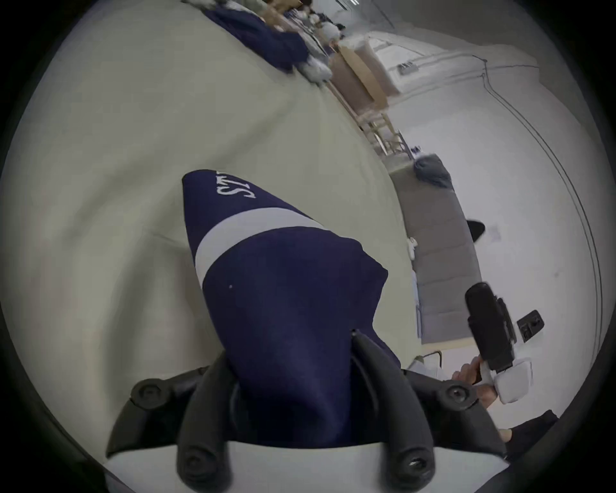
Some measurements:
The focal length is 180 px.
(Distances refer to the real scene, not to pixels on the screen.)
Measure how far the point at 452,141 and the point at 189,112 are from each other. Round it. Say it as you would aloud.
Three hundred thirty-five centimetres.
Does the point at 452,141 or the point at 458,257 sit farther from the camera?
The point at 452,141.
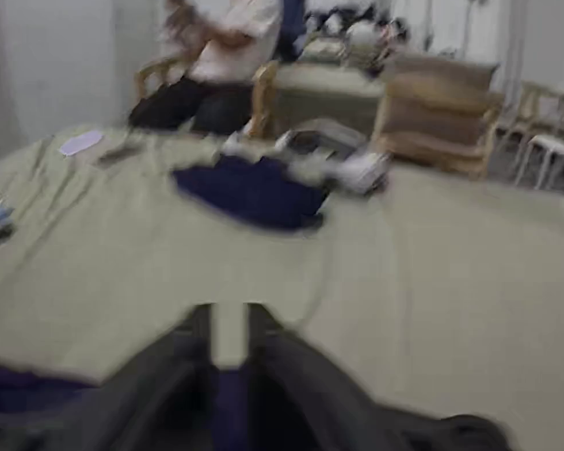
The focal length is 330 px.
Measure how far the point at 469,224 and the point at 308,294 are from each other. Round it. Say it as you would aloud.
Forty-five centimetres.
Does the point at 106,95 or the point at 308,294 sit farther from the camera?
The point at 106,95.
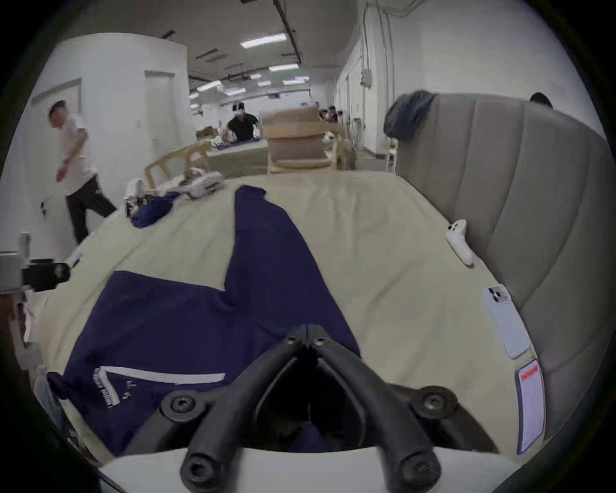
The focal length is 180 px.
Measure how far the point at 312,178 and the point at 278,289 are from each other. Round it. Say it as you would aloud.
Fifty-seven centimetres.
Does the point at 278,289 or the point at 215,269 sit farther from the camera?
The point at 215,269.
